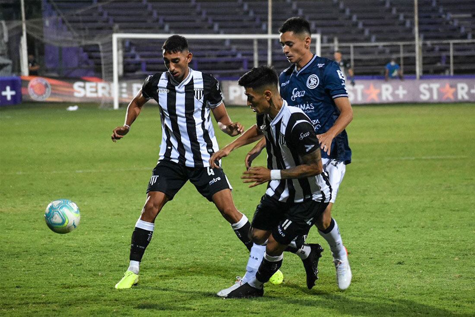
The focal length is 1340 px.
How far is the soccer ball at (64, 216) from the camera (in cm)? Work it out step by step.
Endpoints: (44, 216), (80, 216)
Real size ≈ 30.4 cm
Size in the image = 80 - 44 = 36 px
Distance from the camera = focal length · real size / size in the image = 1340 · 30.4 / 36 = 1131.6 cm
